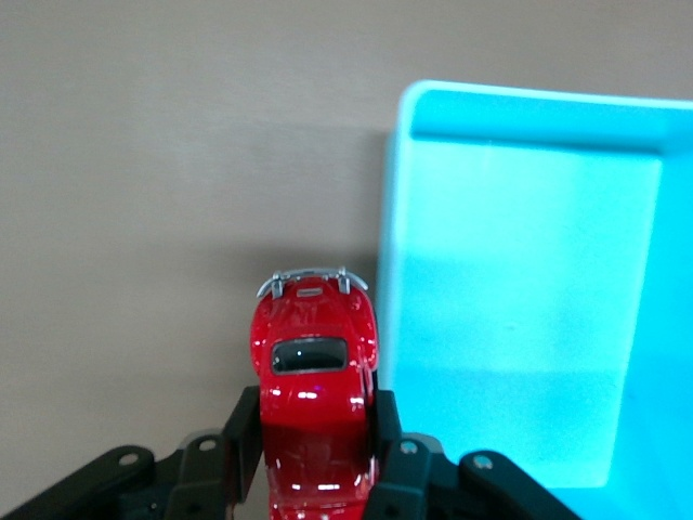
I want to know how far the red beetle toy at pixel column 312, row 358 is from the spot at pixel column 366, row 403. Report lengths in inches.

Looks like 0.9 in.

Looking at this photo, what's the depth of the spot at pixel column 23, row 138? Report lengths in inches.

That's 11.3 in.

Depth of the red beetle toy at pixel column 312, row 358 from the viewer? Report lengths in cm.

Close to 13.6 cm.

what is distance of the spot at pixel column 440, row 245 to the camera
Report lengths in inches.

It's about 12.8 in away.

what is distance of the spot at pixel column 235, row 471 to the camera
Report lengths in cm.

Roughly 12.0 cm.

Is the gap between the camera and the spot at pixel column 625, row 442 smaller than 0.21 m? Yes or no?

No.

